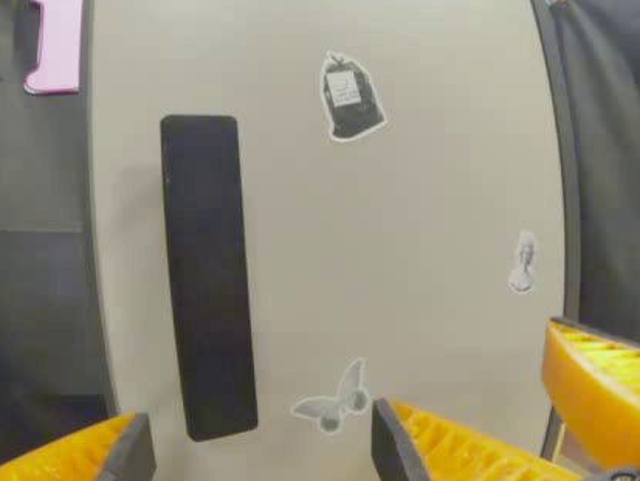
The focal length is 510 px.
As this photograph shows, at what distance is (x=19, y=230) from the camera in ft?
3.035

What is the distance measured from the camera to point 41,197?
947 mm

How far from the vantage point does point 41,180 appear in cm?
94.9

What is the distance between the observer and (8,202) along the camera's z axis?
0.920 m

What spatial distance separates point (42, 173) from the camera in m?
0.953
